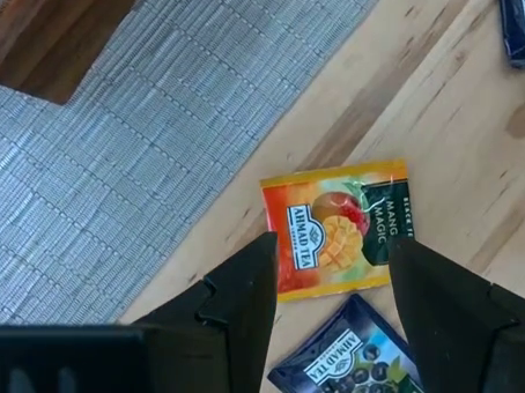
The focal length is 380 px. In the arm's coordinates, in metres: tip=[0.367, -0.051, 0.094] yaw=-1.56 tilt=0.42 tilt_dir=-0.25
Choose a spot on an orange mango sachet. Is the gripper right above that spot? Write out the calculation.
Orange mango sachet: at (338, 228)
Spot straight below the gripper: (310, 235)
Gap right in the image ≈ 0.014 m
Gap up in the image ≈ 0.003 m
Image right, in the arm's axes = (cos(yaw), sin(yaw)) = (cos(-1.56), sin(-1.56)) = (0.011, -1.000)
Image up, in the arm's axes = (-sin(yaw), cos(yaw)) = (1.000, 0.011)
Move = gap right × image right + gap up × image up = 0.014 × (0.011, -1.000) + 0.003 × (1.000, 0.011) = (0.003, -0.014) m
Target = tip + move = (0.367, -0.051) + (0.003, -0.014) = (0.370, -0.065) m
Length of the move = √(0.003² + (-0.014)²) = 0.014 m
Lined up (within 0.02 m)? 0.014 < 0.02, so yes
